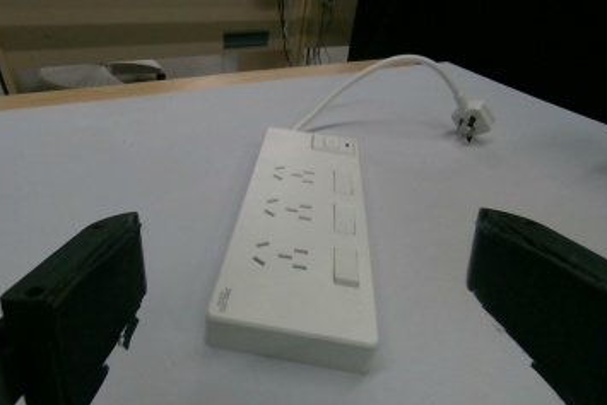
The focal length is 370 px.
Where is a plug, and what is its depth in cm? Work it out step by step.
Position in the image: (474, 118)
Edge pixels: (458, 104), (485, 131)
Apparent span = sqrt((485 - 458)**2 + (131 - 104)**2) = 38 px
Physical span ~ 4.1 cm
Depth = focal length * physical span / apparent span = 370 * 4.1 / 38 = 39.9 cm
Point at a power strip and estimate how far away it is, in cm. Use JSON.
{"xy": [293, 299], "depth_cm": 19.3}
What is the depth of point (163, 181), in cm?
30.5
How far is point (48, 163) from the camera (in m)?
0.31
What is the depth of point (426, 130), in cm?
43.1
